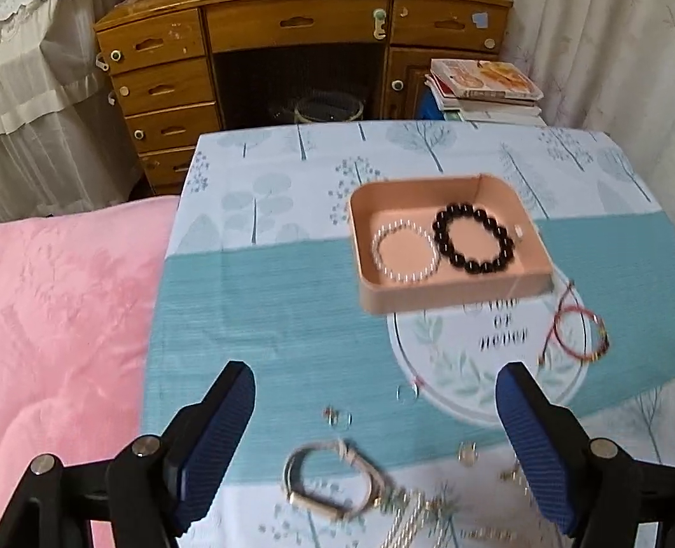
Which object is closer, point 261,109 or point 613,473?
point 613,473

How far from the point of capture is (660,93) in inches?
17.81

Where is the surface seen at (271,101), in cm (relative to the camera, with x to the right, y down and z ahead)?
(-25.3, -63.7, 134.2)

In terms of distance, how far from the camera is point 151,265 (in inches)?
21.38

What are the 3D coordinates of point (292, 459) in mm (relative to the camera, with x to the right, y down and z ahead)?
(-37, 143, 276)

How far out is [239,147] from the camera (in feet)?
1.634

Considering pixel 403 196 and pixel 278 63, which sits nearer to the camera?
pixel 403 196

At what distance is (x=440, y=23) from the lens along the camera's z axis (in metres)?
0.888

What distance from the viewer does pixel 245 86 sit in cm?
122.9

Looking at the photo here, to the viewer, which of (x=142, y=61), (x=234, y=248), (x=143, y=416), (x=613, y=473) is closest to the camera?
(x=613, y=473)

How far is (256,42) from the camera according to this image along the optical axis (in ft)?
3.020

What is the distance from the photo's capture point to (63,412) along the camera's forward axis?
41.6 centimetres

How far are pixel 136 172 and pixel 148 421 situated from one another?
4.219 feet

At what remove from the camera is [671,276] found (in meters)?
0.362

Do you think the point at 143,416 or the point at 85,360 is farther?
the point at 85,360

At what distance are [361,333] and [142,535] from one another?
0.296 metres

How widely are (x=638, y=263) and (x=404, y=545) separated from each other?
409mm

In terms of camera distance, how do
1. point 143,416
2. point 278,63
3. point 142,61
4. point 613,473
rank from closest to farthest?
point 613,473, point 143,416, point 142,61, point 278,63

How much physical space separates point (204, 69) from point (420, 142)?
2.624 feet

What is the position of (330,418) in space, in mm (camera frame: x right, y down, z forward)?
(-7, 116, 300)

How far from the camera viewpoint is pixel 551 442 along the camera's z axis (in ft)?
0.238

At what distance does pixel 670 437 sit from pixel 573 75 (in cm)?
80.7

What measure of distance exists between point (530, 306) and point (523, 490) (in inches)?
7.04
